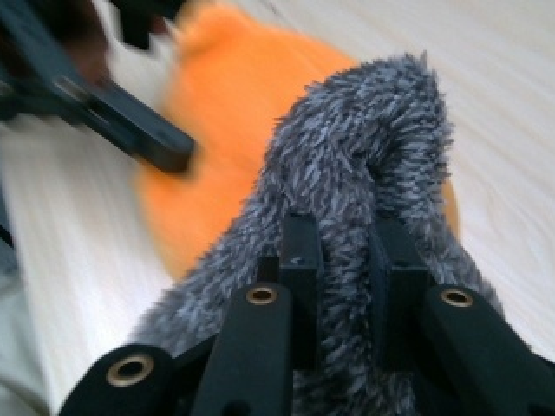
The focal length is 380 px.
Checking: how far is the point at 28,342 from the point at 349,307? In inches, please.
That's roughly 12 in.

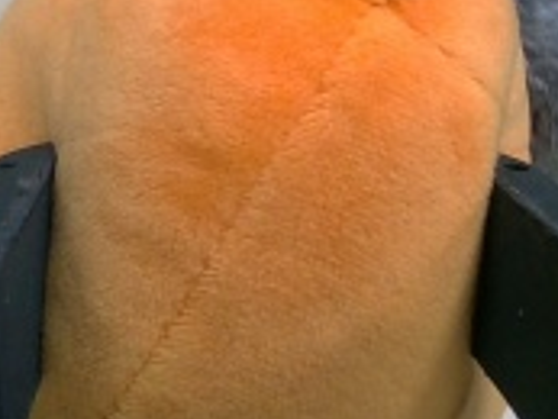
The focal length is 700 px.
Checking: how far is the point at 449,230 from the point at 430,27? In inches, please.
That's roughly 1 in.

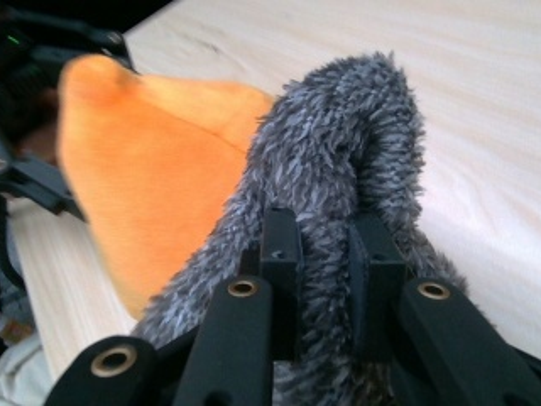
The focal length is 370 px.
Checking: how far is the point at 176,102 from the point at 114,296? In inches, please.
That's roughly 6 in.

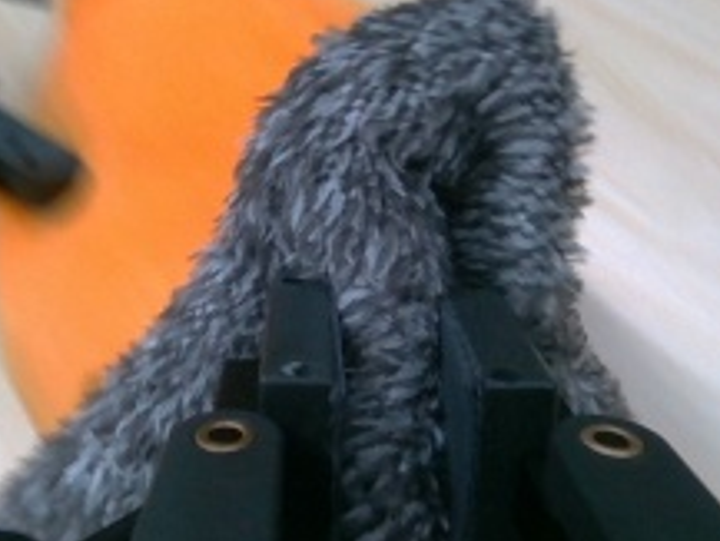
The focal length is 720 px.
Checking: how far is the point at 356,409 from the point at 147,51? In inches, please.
That's roughly 4 in.

